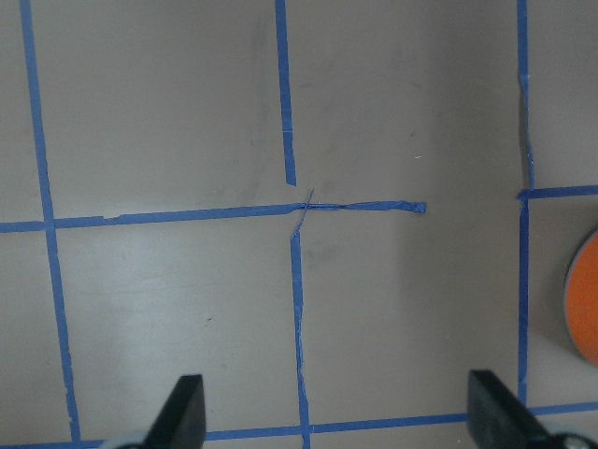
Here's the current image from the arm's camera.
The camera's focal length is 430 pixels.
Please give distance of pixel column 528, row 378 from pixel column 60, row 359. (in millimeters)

503 millimeters.

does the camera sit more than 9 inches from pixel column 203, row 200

Yes.

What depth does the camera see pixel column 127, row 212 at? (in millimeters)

436 millimeters.

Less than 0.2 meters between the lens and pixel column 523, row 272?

No.

